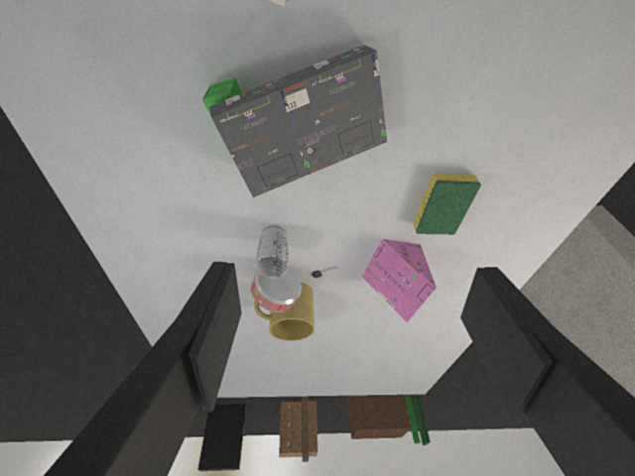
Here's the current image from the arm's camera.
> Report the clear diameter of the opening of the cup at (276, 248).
5 centimetres
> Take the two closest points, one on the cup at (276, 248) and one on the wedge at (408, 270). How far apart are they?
16 centimetres
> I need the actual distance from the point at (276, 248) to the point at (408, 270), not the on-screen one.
22 centimetres
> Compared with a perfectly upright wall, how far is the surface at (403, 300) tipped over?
38°
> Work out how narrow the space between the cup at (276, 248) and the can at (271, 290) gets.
4 centimetres
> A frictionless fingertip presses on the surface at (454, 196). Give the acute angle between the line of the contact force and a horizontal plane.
90°
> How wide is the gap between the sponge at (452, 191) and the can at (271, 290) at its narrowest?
22 centimetres
